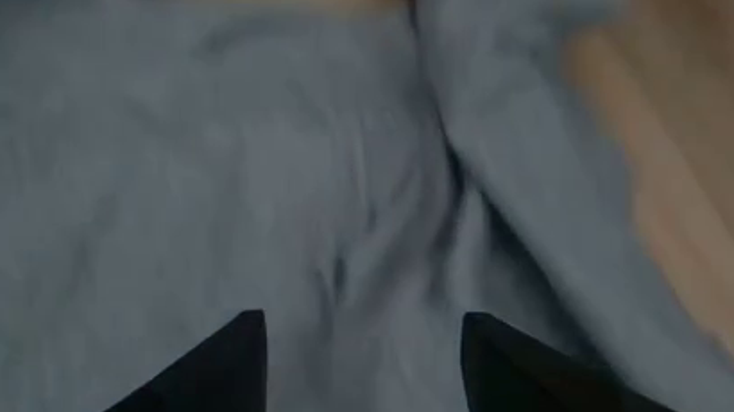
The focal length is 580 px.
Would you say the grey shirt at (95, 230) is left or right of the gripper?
left
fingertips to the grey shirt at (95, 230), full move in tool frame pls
Left by 10.6 cm, then down by 3.3 cm, then forward by 14.2 cm
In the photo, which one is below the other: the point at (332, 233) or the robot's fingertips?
The robot's fingertips
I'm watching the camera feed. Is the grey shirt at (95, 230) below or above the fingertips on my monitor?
Above
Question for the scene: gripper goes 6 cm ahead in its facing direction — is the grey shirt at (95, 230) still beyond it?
Yes
